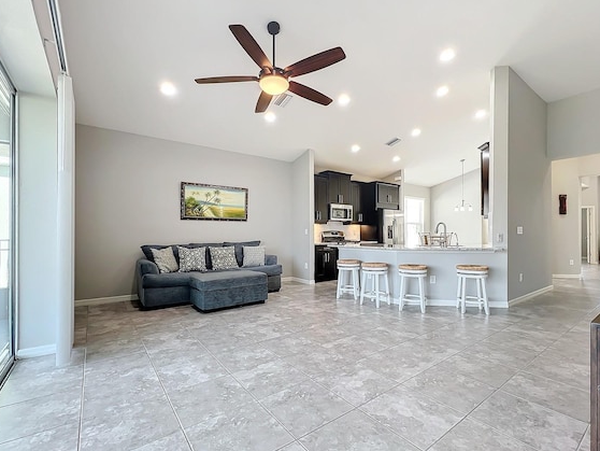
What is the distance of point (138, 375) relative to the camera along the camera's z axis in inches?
91.6

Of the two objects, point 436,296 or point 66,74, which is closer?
point 66,74

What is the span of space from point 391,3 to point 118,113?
166 inches

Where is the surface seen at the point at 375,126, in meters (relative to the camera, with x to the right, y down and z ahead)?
(1.52, -1.95, 5.82)

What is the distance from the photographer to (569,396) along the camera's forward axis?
1.84 m

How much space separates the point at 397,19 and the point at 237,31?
1.95 metres

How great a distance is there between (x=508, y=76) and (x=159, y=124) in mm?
5623

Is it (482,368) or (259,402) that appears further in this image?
(482,368)

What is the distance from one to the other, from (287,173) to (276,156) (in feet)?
1.76

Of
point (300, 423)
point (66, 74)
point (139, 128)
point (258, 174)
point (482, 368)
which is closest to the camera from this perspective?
point (300, 423)

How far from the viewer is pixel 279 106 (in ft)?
16.4

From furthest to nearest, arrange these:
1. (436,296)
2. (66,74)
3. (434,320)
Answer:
(436,296), (434,320), (66,74)

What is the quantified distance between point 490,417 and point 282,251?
18.5ft

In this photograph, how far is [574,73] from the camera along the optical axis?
178 inches

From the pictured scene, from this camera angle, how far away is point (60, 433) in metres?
1.63

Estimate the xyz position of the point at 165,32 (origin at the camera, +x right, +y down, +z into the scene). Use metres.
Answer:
(-1.50, -2.14, 3.41)

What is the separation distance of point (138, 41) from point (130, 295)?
12.8 ft

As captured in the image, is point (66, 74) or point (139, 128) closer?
point (66, 74)

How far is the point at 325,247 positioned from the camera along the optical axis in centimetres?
690

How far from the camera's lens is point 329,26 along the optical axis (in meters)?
3.42

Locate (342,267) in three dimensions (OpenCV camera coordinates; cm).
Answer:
(73, 72, 492)

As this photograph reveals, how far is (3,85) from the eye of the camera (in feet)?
8.30

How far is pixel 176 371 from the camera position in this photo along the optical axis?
93.1 inches
